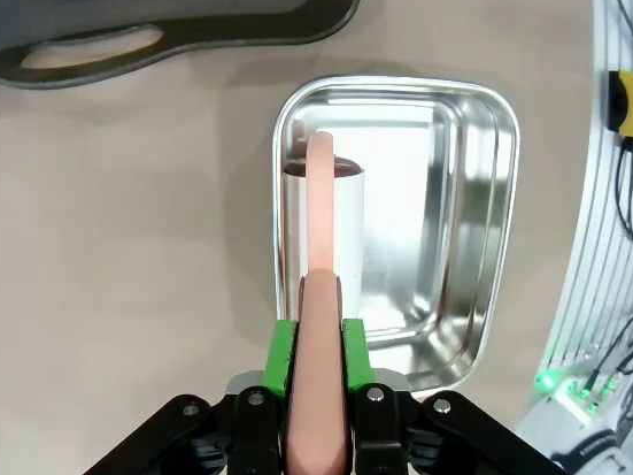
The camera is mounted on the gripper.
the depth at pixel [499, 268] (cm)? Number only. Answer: 22.1
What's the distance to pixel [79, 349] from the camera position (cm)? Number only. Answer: 25.5
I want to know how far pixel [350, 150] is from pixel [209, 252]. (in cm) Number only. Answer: 10.5
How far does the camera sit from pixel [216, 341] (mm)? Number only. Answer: 270
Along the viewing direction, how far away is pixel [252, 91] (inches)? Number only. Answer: 8.7
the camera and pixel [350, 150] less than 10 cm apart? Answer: no
